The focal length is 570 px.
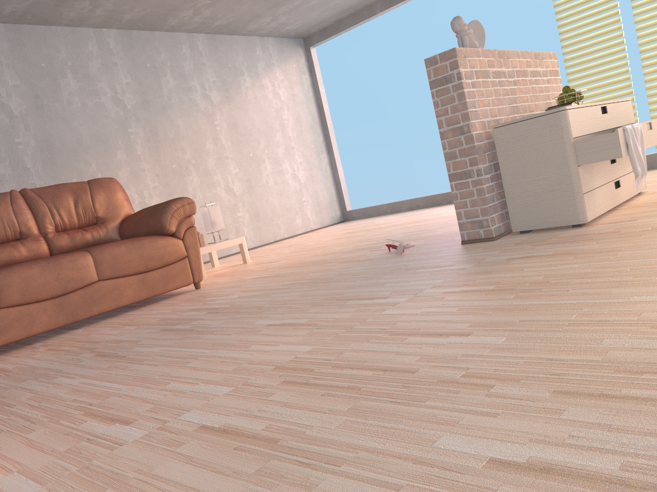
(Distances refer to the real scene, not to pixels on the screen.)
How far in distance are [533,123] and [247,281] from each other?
6.57 ft

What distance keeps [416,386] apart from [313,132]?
6431mm

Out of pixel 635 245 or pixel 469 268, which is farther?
pixel 469 268

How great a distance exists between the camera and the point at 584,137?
3368 millimetres

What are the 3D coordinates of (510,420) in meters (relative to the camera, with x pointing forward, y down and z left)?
(1.02, 0.31, -0.33)

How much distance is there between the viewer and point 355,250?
13.5 feet

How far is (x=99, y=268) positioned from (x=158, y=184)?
243 cm

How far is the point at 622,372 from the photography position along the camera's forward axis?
3.64ft

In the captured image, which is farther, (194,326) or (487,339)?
(194,326)

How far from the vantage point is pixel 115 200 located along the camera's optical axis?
4.34 m

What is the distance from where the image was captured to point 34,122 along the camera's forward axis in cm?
496

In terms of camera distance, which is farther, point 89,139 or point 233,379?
point 89,139

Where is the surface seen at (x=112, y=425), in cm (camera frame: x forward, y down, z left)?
(150, 47, 57)

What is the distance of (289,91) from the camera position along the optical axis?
7.20m

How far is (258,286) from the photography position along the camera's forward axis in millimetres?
3436

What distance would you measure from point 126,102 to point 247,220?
1804mm

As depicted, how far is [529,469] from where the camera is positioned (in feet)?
2.80

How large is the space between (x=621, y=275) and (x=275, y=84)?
5852mm

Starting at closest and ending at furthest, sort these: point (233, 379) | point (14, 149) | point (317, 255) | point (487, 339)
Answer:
point (487, 339) → point (233, 379) → point (317, 255) → point (14, 149)

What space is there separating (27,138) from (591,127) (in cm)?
442

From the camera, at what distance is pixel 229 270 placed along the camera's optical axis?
4821 mm

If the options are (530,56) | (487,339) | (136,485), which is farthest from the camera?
(530,56)

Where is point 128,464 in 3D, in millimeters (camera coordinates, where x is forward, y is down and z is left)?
(1217, 467, 428)
